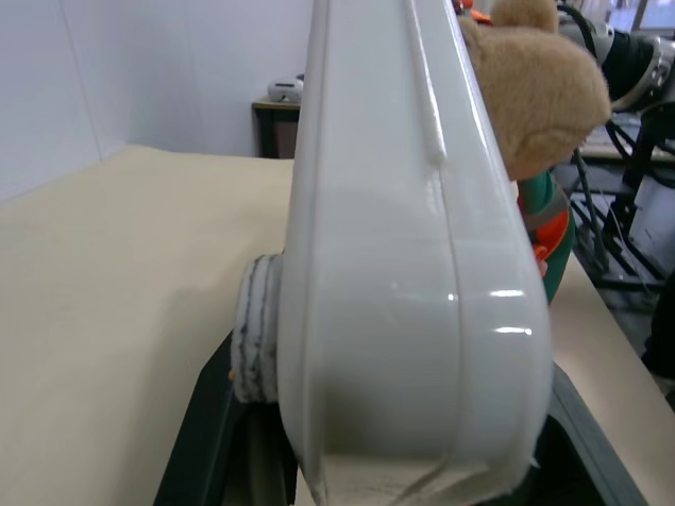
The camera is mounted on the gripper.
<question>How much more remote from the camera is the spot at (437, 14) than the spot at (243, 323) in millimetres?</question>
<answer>22</answer>
